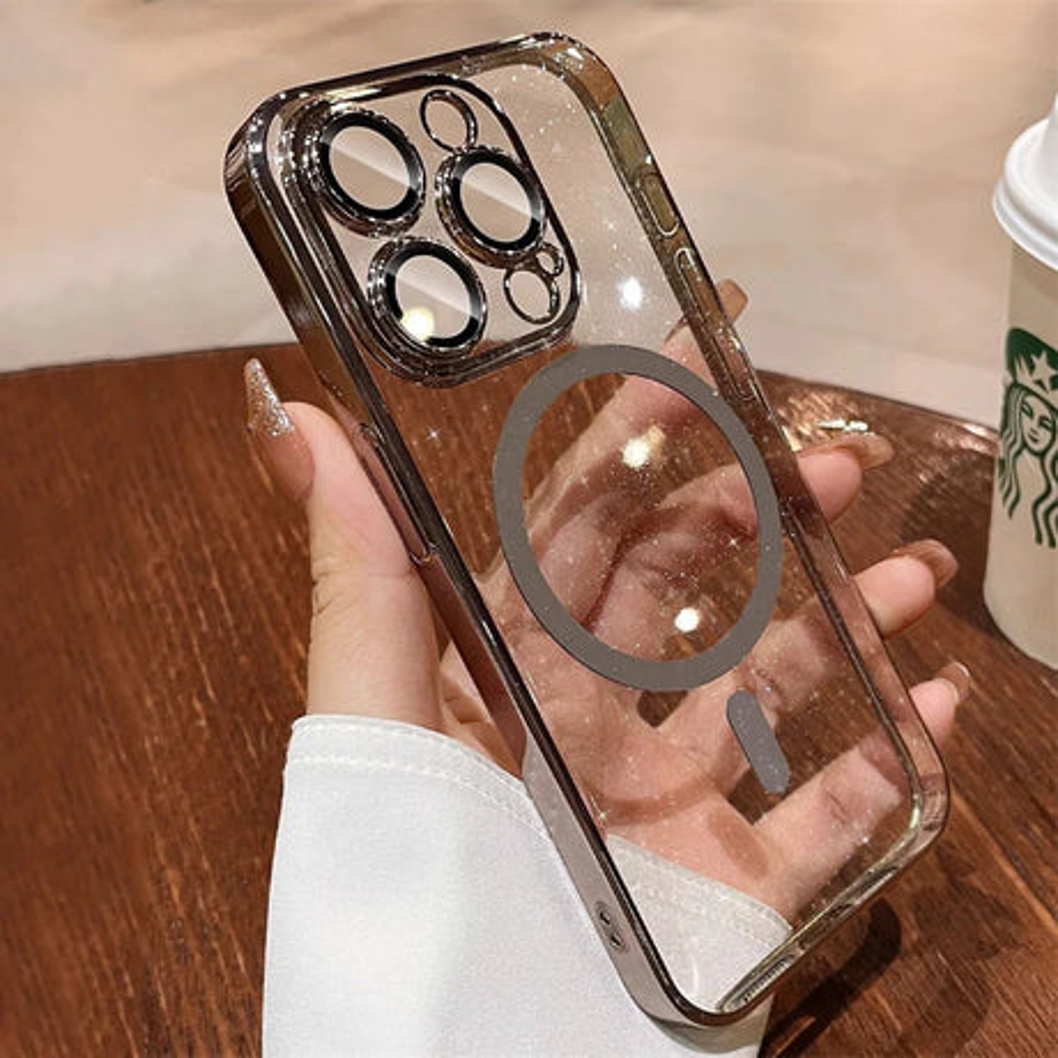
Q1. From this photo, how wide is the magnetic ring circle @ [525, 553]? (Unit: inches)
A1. Approximately 2.1 inches.

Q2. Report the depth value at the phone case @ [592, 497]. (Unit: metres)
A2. Somewhere near 0.380 metres.

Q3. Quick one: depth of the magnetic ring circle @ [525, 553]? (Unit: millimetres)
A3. 364 millimetres, roughly.

